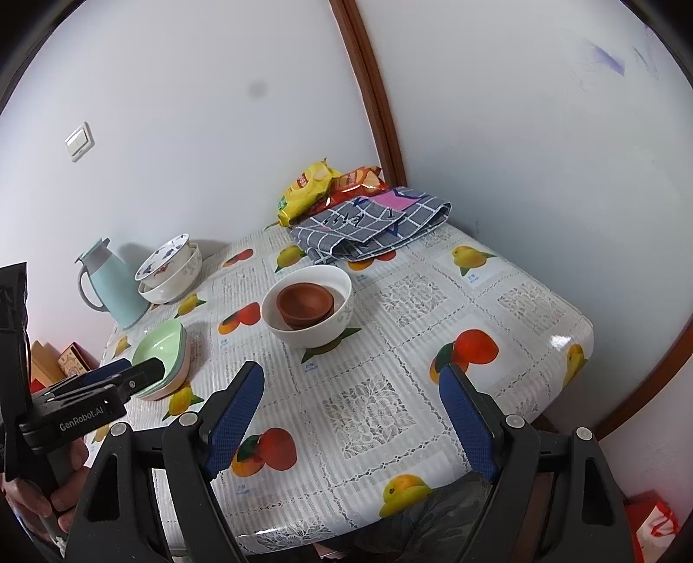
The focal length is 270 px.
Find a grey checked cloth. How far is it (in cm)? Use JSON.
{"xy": [359, 229], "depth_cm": 47.0}
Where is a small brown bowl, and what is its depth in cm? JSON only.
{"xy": [304, 303], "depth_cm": 33.4}
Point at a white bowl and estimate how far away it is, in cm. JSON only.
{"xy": [333, 278], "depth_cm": 36.0}
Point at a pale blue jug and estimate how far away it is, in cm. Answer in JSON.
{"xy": [126, 302], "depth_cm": 50.4}
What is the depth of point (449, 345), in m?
0.288
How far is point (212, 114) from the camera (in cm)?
49.1
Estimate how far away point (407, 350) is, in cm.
30.1
